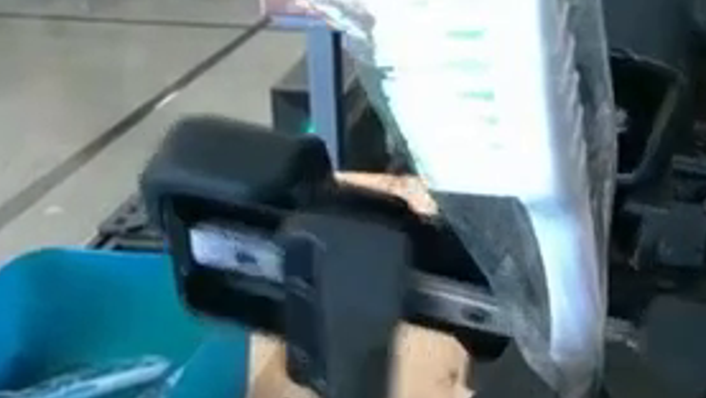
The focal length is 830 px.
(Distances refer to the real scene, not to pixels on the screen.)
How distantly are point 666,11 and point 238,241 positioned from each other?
0.12 meters

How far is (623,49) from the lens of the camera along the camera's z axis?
0.17 meters

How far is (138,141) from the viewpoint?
128.63 inches

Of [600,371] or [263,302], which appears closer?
[600,371]

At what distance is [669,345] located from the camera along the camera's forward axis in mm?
172

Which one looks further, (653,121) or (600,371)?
(653,121)

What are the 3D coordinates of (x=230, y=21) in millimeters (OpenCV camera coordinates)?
(-653, -982, 4863)

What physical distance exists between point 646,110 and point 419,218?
0.06 m

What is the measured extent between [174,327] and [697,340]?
0.32 meters

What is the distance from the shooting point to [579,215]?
9.1 centimetres

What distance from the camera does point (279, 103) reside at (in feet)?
7.00

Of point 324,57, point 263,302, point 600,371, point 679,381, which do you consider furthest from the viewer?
point 324,57

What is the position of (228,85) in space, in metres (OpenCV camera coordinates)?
(-0.528, -0.494, 3.830)

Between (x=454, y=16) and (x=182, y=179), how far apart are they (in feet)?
0.42

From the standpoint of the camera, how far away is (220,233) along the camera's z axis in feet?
0.70

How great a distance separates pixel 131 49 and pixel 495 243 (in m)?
4.52

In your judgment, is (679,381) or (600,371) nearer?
(600,371)

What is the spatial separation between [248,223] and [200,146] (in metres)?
0.02

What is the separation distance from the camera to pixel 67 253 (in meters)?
0.45

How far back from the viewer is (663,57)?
6.82 inches

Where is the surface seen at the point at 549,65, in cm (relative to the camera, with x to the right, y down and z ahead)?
(2.1, -1.4, 8.7)

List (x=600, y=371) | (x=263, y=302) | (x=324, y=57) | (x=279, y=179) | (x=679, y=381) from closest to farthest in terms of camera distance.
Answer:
1. (x=600, y=371)
2. (x=679, y=381)
3. (x=279, y=179)
4. (x=263, y=302)
5. (x=324, y=57)

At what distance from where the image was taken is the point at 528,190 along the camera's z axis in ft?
0.30
